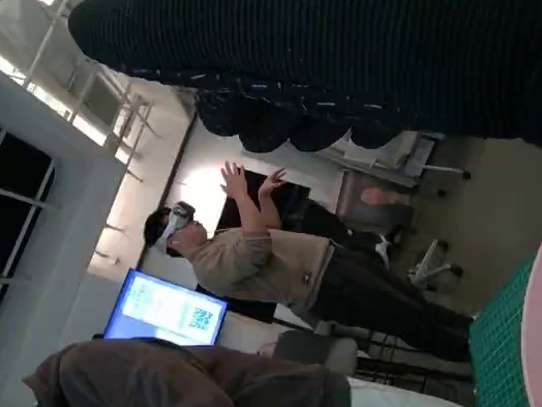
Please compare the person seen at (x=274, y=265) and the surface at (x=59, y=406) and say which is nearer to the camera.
Comparing the person seen at (x=274, y=265) and the surface at (x=59, y=406), the smaller distance from the camera belongs to the surface at (x=59, y=406).
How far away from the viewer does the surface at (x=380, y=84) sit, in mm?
The camera sees the surface at (x=380, y=84) at a depth of 73 mm.
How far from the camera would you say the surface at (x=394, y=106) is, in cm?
The estimated depth of the surface at (x=394, y=106) from the camera is 7.4 cm.
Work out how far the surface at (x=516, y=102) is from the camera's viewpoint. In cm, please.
The distance from the camera to the surface at (x=516, y=102) is 6.4 cm.
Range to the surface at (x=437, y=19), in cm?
The surface at (x=437, y=19) sits 6.5 cm from the camera.
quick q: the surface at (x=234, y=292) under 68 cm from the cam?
No
